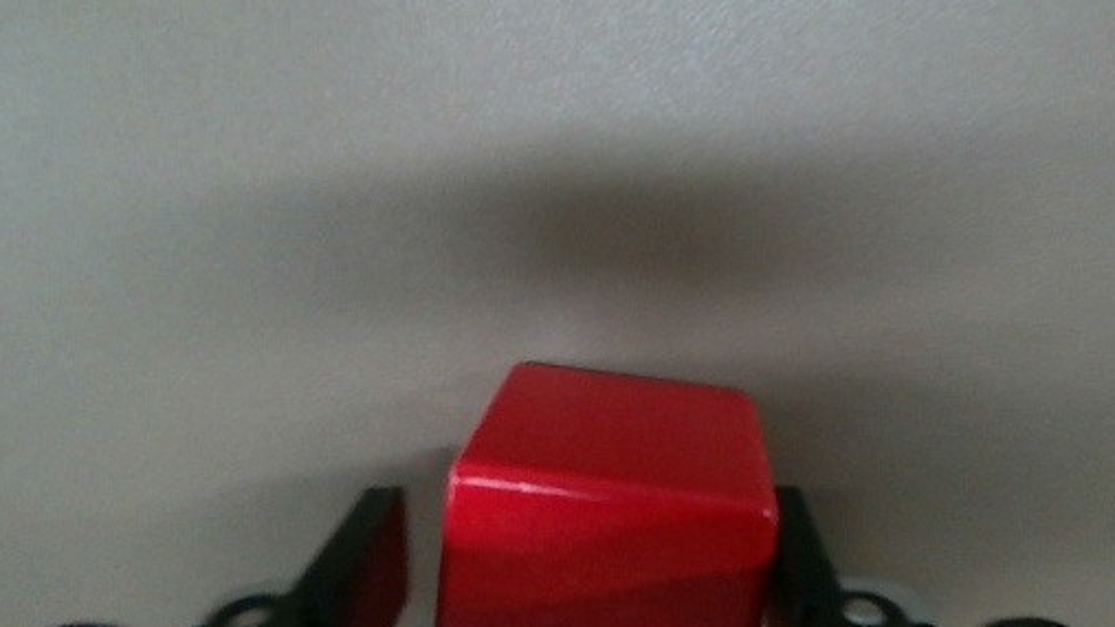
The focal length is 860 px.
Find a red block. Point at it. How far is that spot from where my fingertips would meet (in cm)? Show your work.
Where the fingertips would meet: pixel (580, 525), depth ≈ 16.4 cm
Red block: pixel (610, 507), depth ≈ 12.3 cm
Forward = object depth - fingertip depth = 12.3 - 16.4 = -4.1 cm
Right of the fingertips ≈ 0.7 cm
Down from the fingertips ≈ -1.8 cm
Distance = sqrt(forward^2 + right^2 + down^2) = sqrt((-4.1)^2 + 0.7^2 + (-1.8)^2) = 4.5 cm
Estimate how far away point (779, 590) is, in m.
0.13
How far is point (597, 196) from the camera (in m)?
0.17
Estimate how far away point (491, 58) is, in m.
0.16
